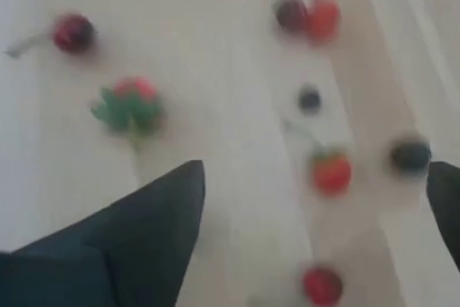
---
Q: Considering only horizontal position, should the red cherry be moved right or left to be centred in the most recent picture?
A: left
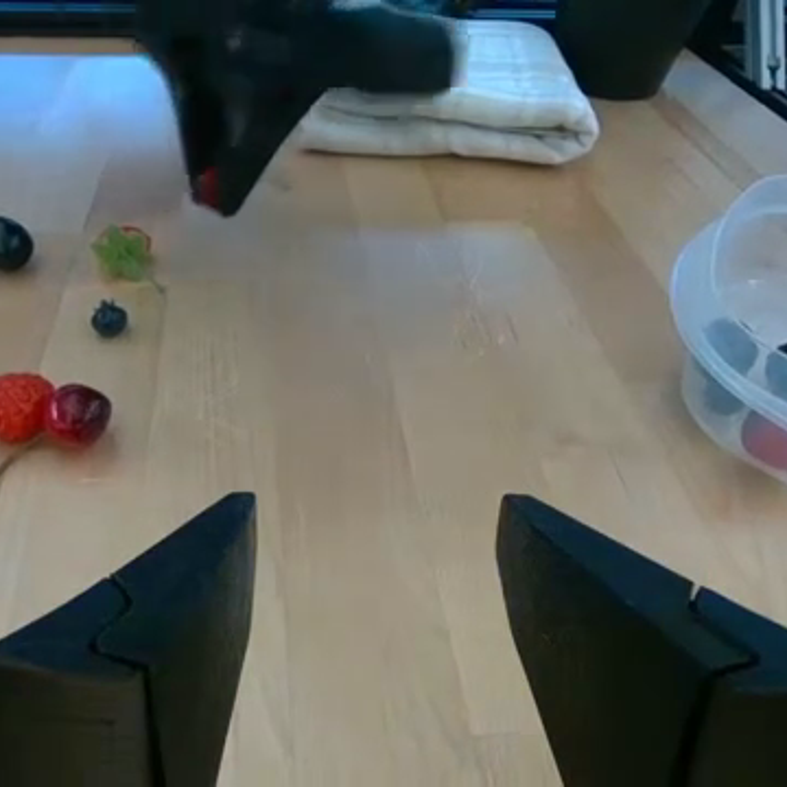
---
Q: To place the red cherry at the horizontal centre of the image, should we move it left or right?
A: right
